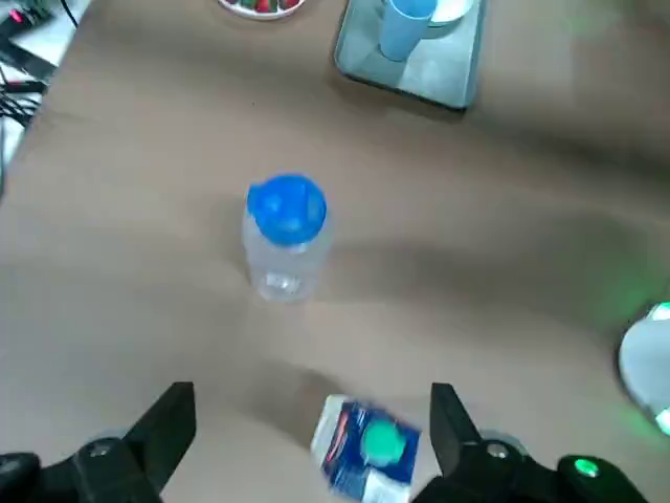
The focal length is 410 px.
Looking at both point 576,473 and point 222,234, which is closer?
point 576,473

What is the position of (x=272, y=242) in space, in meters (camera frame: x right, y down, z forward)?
(-0.057, -0.013, 0.362)

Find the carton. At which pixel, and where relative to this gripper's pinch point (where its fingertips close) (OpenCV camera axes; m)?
(369, 450), offset (0.036, 0.115, 0.191)

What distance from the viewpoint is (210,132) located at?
63.0cm

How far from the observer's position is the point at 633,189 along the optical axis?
713 mm

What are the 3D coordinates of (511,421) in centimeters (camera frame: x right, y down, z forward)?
(24.4, 23.0, 56.4)

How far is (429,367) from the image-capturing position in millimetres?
571

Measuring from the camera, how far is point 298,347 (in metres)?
0.553

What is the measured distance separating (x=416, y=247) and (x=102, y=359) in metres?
0.457

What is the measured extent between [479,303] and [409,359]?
0.141 metres

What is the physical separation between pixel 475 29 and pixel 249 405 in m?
0.761

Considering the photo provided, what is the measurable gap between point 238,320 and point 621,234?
0.641 m

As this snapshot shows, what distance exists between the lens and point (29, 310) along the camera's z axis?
519 millimetres

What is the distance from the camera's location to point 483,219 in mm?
652

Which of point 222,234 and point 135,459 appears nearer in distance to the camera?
point 135,459

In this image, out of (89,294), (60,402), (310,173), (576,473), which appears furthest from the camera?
(310,173)

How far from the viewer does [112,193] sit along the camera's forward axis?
0.580 metres

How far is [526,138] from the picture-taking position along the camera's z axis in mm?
712
